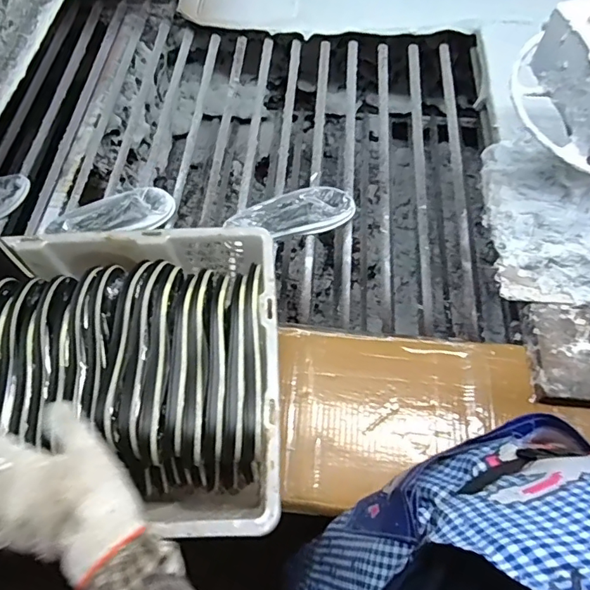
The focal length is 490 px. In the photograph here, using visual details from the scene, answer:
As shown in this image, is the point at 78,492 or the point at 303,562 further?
the point at 303,562

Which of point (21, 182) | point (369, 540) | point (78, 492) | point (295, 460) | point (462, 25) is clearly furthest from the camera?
point (462, 25)

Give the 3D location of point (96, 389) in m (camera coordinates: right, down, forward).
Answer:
(-0.222, 0.103, 0.528)

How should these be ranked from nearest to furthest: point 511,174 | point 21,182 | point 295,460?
point 295,460, point 511,174, point 21,182

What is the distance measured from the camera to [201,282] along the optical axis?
600 mm

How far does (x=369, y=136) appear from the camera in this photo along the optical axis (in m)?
1.486

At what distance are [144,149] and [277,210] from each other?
23.20 inches

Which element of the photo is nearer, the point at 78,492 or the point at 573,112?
the point at 78,492

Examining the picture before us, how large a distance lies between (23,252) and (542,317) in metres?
0.721

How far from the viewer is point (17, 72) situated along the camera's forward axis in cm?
76.5

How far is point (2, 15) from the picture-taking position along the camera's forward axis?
74.5 cm

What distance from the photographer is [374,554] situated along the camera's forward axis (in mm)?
458

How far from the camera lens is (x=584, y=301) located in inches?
28.38

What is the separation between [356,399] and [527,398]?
0.228m

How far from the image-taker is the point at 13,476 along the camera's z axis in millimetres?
374

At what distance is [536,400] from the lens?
0.685 meters

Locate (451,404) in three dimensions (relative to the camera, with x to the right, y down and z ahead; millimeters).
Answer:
(209, 147, 693)

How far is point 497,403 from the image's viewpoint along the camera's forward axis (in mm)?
692

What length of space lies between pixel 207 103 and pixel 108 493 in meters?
1.302

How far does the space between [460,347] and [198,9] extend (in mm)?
940

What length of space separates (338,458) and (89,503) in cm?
36.2

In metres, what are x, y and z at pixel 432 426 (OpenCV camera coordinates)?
(0.180, 0.174, 0.680)

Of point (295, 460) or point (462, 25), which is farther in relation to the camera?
point (462, 25)
